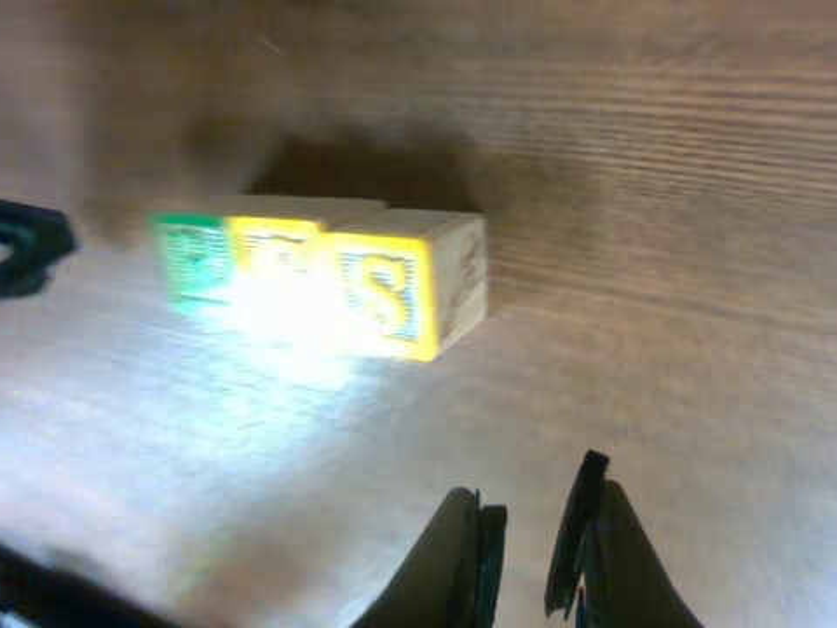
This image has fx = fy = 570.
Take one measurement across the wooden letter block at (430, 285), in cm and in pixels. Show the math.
True size ≈ 3.8 cm
Opposite edges: (339, 285), (485, 285)
Size in pixels = 485 − 339 = 146 px
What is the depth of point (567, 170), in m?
0.137
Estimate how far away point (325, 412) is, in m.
0.202
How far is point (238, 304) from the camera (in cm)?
15.6
